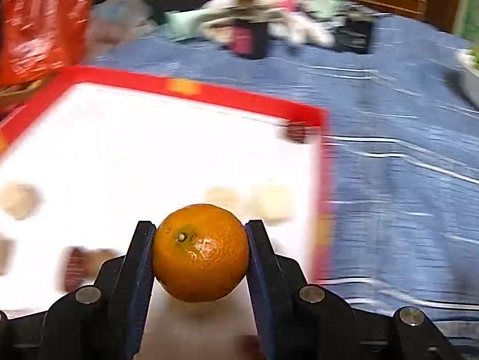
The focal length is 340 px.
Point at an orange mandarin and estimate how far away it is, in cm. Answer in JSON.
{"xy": [200, 252], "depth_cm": 9.8}
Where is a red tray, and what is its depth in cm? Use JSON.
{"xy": [194, 92], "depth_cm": 31.7}
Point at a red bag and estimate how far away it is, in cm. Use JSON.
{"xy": [45, 23], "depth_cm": 78.2}
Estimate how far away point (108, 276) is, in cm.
8.8
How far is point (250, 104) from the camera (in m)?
0.31
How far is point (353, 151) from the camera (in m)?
0.28
